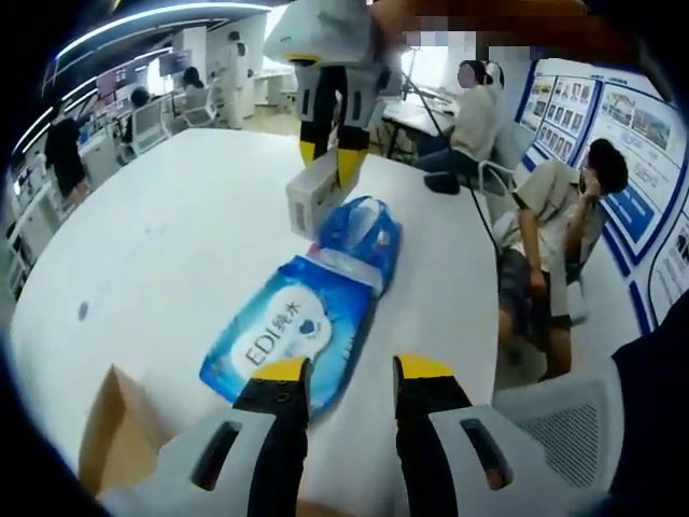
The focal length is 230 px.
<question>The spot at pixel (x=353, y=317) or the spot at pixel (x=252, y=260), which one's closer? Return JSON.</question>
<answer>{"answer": "spot at pixel (x=353, y=317)"}</answer>
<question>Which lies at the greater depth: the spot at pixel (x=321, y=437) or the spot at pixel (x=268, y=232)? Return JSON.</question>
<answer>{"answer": "spot at pixel (x=268, y=232)"}</answer>
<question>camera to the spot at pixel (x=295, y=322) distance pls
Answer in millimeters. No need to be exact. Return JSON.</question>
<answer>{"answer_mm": 203}</answer>
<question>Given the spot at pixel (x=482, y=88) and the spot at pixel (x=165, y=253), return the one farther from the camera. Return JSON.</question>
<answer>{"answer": "spot at pixel (x=482, y=88)"}</answer>
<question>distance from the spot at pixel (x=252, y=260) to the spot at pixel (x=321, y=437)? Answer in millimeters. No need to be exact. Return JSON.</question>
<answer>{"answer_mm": 234}</answer>
